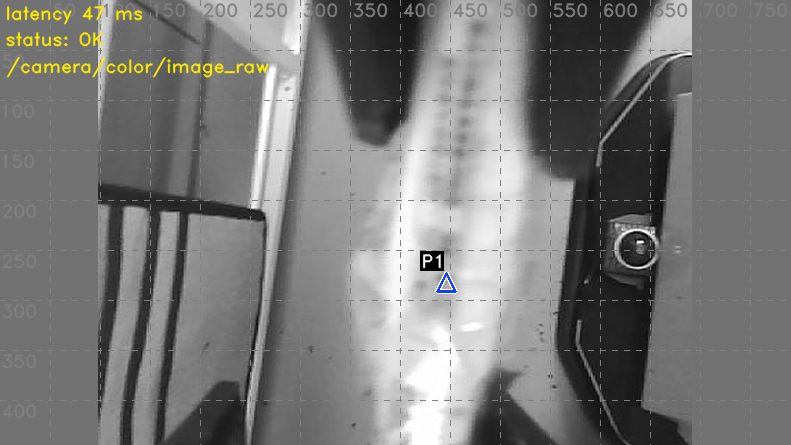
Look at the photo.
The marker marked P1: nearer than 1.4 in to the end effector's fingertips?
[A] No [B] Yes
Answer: A
